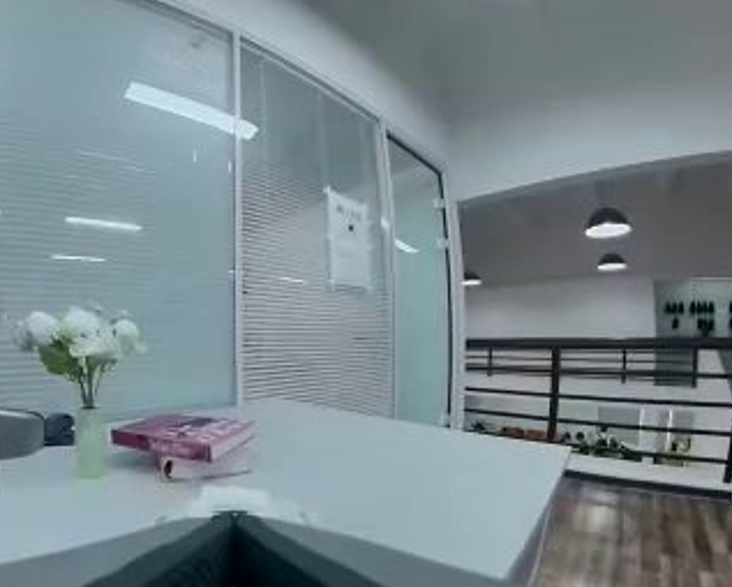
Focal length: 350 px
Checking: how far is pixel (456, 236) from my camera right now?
The depth is 300.1 centimetres.
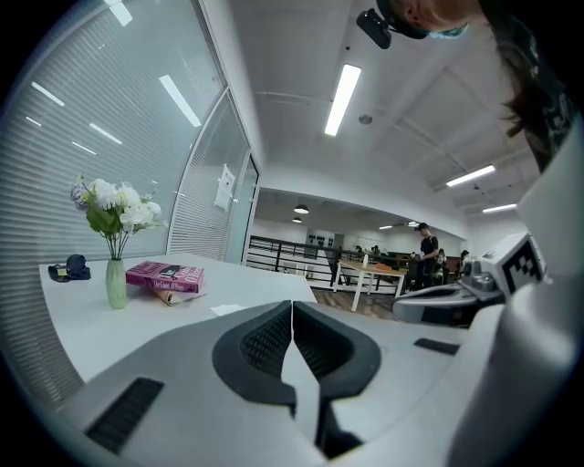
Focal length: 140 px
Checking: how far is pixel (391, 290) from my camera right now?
The depth is 315.9 centimetres.
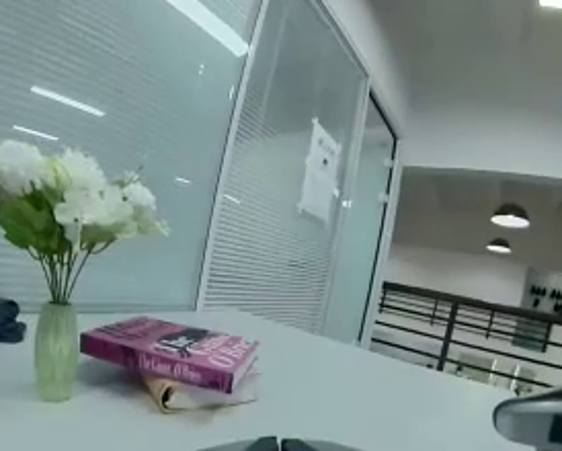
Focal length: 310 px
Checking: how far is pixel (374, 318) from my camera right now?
The depth is 275.7 centimetres.
